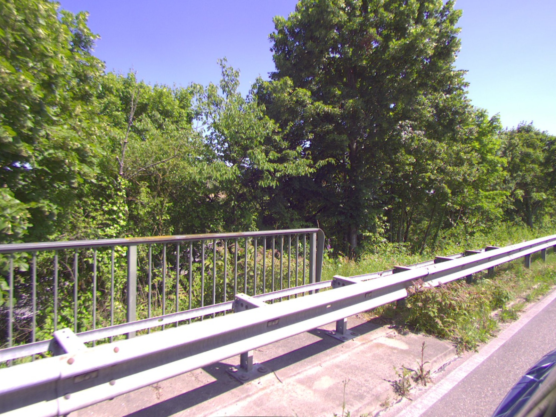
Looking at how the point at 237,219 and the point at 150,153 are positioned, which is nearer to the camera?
the point at 150,153

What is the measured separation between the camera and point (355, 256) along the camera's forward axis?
1115cm

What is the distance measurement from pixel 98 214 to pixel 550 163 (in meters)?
34.6

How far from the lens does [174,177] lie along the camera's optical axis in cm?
750

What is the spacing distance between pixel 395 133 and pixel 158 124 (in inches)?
272

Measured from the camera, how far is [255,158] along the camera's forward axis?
25.1 feet

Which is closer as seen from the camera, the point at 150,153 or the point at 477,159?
the point at 150,153

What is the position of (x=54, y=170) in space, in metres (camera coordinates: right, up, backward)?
(-2.91, 0.48, -4.30)

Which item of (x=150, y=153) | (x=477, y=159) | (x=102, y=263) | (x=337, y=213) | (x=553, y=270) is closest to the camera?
(x=102, y=263)

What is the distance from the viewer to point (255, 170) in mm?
8784

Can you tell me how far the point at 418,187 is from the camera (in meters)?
14.6

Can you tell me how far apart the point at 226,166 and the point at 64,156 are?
422 centimetres

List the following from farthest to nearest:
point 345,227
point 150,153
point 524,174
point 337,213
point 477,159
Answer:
1. point 524,174
2. point 477,159
3. point 345,227
4. point 337,213
5. point 150,153

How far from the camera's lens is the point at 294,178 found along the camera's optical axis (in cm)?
964

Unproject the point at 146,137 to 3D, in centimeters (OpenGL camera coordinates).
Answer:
(-344, 180, -881)

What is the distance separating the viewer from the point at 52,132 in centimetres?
424

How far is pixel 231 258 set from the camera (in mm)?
8570

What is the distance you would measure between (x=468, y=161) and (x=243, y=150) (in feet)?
32.9

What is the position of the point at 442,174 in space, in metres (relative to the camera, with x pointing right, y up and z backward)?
(7.04, 1.41, -15.26)

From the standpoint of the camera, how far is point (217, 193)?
32.1ft

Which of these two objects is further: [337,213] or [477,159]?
[477,159]

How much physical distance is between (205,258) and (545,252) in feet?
31.1

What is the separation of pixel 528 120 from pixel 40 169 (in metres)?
34.7
